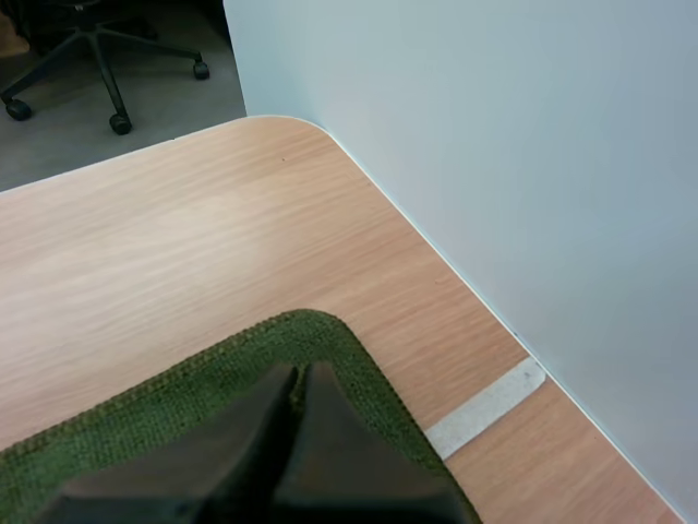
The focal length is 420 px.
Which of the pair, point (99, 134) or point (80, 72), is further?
point (80, 72)

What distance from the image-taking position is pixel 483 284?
187 mm

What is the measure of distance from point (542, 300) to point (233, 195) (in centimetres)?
15.9

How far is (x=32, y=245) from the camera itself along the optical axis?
0.662ft

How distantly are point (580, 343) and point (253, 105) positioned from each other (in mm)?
319

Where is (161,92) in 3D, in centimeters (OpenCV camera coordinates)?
(-69.8, -63.2, 152.6)

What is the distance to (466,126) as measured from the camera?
0.501ft

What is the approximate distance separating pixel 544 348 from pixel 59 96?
1.865m

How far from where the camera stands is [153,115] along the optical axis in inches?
56.91

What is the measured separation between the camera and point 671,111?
92 millimetres

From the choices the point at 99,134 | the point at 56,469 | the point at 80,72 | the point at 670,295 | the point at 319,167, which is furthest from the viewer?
the point at 80,72

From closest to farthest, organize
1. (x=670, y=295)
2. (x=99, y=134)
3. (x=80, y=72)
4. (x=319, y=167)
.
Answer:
(x=670, y=295), (x=319, y=167), (x=99, y=134), (x=80, y=72)

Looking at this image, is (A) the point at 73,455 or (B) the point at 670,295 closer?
(B) the point at 670,295

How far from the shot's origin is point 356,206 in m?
0.224

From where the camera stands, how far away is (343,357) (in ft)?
0.551

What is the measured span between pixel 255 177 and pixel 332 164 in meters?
0.044

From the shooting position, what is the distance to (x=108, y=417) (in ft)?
0.504

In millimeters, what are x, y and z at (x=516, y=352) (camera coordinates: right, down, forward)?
(68, 36, 178)

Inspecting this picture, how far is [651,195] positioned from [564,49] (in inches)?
1.70

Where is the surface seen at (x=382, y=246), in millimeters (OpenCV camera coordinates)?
(14, -10, 209)

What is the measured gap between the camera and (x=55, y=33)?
5.190 ft

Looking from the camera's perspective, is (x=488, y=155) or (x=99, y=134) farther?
(x=99, y=134)

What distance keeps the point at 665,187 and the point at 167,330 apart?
178 millimetres
